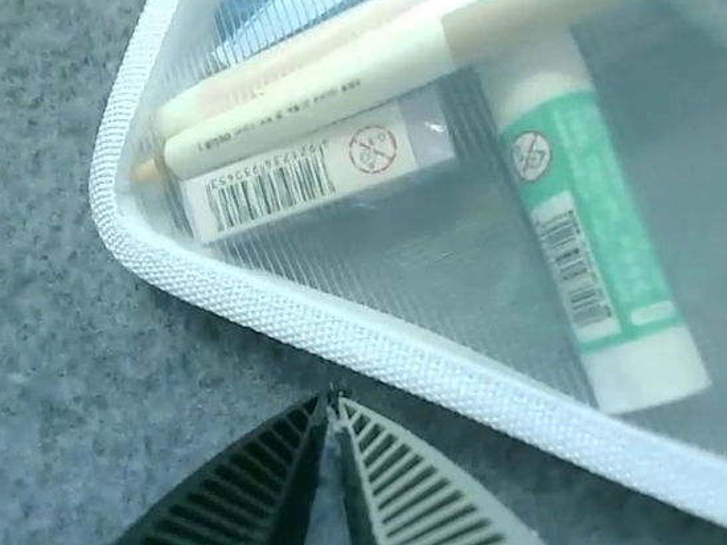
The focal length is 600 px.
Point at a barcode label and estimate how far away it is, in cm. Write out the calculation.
Position in the image: (563, 240)
Edges: (549, 200), (599, 337)
Apparent size = √((599 − 549)² + (337 − 200)²) = 146 px
Actual size ≈ 3.1 cm
Depth = focal length × actual size / apparent size = 600 × 3.1 / 146 = 12.7 cm
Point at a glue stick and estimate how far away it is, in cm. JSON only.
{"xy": [643, 363], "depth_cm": 12.0}
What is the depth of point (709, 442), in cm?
12.2
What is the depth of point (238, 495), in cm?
9.9
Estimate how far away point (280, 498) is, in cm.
9.9
